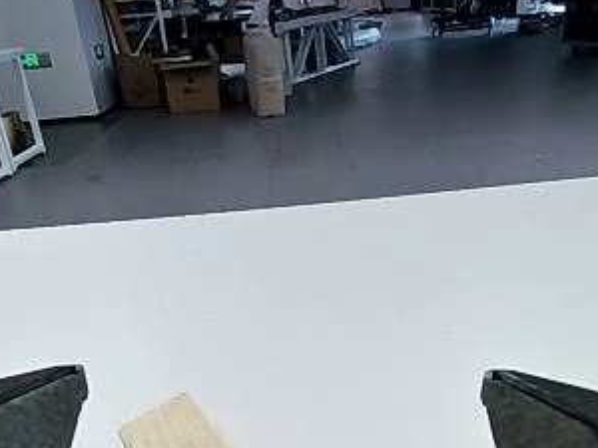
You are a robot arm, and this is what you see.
From where the picture was taken, the point at column 357, row 347 is about 33.9 cm away.
In camera coordinates, the point at column 70, row 331 has a depth of 38.4 cm.
The depth of the point at column 375, row 299 is 39.1 cm.
The point at column 34, row 263 appears at a camera distance of 49.3 cm.
The actual distance between the point at column 70, row 331 and the point at column 375, row 299 is close to 19.9 cm.
From the lens, the point at column 280, row 297 is about 40.5 cm away.
From the viewpoint of this photo, the point at column 437, row 299 is 38.5 cm away.
The depth at the point at column 6, row 355 is 35.9 cm.
